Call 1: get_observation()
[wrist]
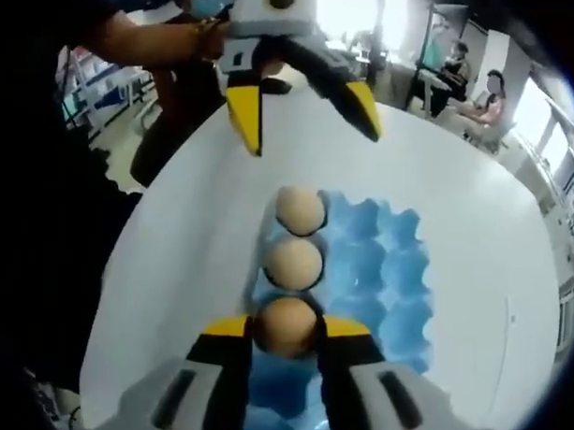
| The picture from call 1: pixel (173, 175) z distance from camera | 24 centimetres |
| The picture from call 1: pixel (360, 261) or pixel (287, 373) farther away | pixel (360, 261) |
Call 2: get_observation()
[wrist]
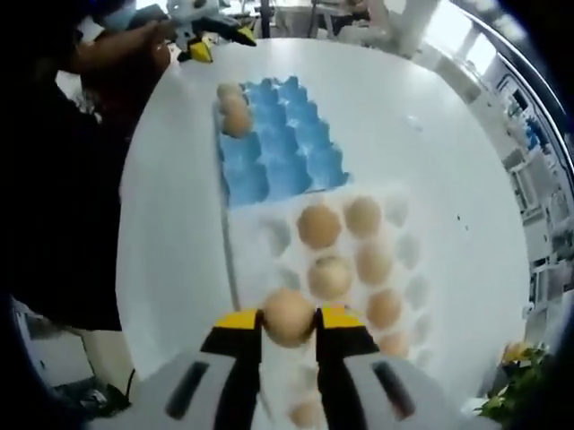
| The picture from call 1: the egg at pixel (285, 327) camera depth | 9 centimetres |
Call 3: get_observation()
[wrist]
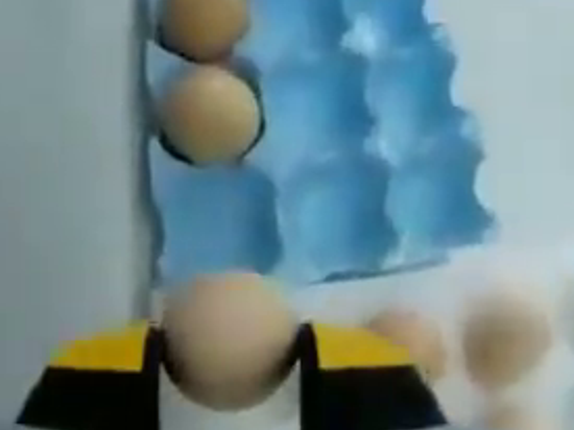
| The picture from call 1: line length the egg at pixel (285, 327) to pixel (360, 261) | 8 centimetres |
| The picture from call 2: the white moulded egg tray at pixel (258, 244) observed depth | 18 centimetres |
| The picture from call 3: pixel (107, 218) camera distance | 19 centimetres |
